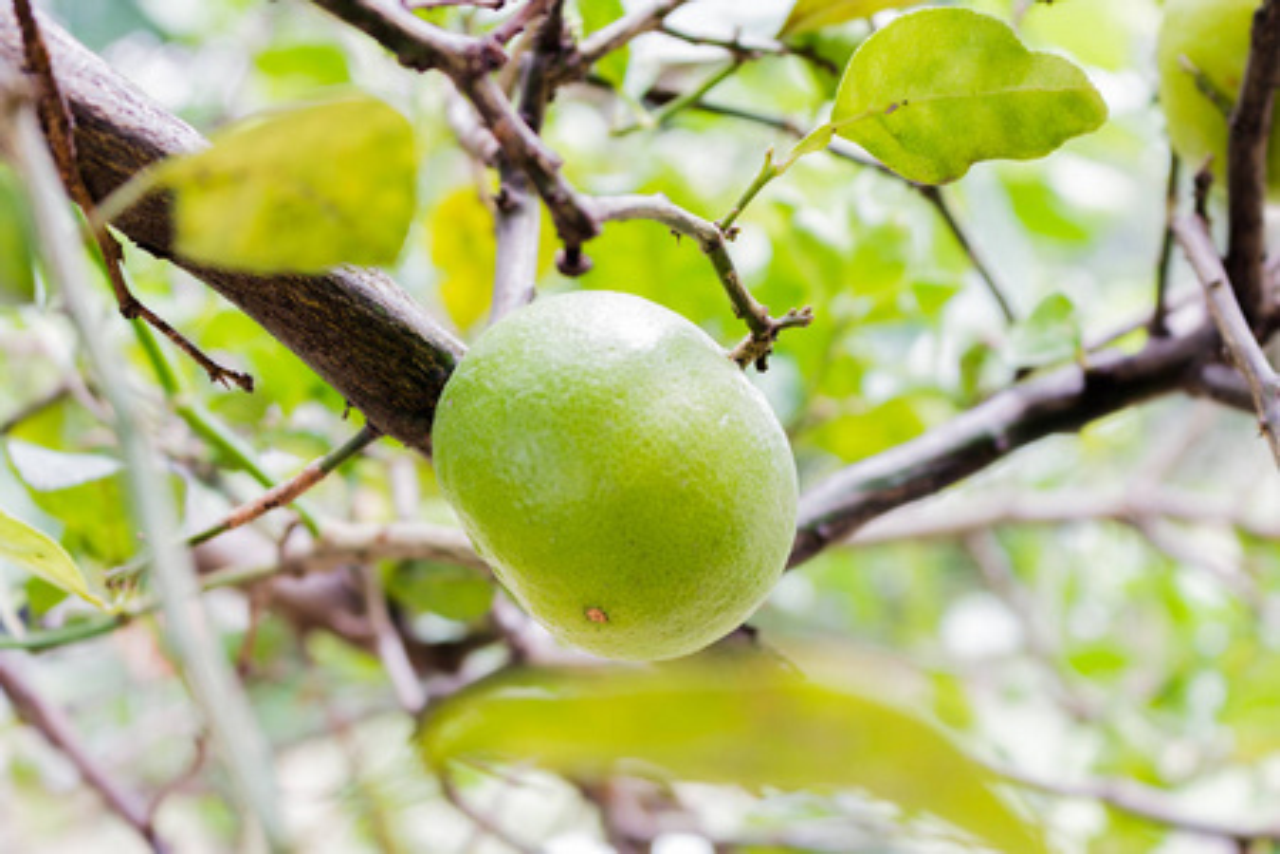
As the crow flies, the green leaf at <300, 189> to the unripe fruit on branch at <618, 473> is 7.1 cm.
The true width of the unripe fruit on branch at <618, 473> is 6.5 cm.
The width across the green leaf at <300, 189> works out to 2.3 cm.
